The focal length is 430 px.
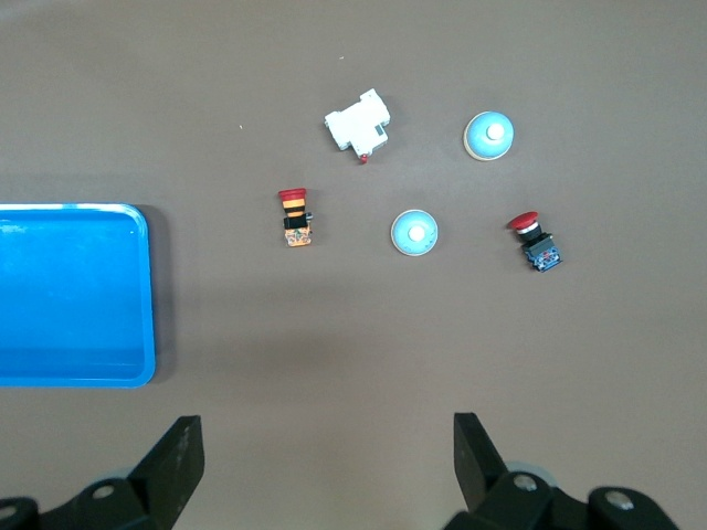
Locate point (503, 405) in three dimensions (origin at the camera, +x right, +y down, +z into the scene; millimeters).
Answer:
(215, 203, 622)

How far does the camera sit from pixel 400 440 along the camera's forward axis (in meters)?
0.634

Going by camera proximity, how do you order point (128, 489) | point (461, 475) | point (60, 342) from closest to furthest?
point (128, 489) < point (461, 475) < point (60, 342)

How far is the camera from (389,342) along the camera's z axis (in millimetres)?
618

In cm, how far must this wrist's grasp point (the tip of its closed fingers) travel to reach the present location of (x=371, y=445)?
51.7

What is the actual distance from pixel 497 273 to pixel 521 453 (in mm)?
273

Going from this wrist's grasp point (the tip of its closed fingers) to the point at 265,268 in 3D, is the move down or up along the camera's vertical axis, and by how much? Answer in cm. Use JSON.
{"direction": "up", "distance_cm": 5.7}

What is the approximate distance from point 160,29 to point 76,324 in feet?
1.443

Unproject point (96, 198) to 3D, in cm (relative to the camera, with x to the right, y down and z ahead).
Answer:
(-37.3, -9.9, 60.9)

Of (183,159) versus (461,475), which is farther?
(183,159)

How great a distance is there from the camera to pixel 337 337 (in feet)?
2.034

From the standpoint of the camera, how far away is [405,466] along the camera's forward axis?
0.638 metres

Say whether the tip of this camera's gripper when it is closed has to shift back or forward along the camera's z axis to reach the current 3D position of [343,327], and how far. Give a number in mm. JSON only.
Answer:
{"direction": "forward", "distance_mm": 454}

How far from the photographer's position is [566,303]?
1.973ft

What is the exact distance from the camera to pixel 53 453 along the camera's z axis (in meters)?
0.658

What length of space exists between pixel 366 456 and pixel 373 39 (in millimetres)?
596

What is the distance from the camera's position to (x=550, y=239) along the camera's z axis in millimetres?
567

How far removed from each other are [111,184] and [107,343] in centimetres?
23.5

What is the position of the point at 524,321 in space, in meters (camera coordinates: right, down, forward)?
(0.239, 0.079, 0.607)

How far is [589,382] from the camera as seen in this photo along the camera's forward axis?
2.011ft

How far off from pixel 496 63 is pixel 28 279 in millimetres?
735

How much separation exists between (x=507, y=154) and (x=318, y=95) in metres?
0.271

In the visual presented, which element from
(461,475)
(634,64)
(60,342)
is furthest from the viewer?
(60,342)

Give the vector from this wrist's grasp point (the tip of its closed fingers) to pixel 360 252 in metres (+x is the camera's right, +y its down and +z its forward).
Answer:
(0.017, -0.080, 0.442)

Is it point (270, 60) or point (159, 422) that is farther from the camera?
point (159, 422)

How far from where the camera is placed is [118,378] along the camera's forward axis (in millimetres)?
612
